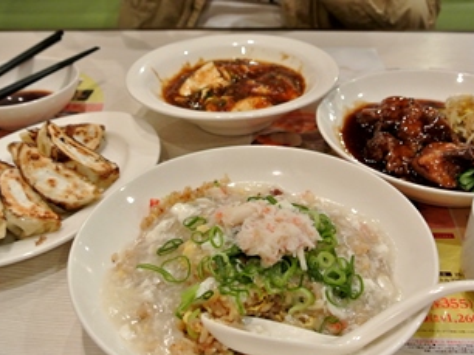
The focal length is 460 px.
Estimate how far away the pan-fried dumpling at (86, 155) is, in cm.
34.9
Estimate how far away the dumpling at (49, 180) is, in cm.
33.0
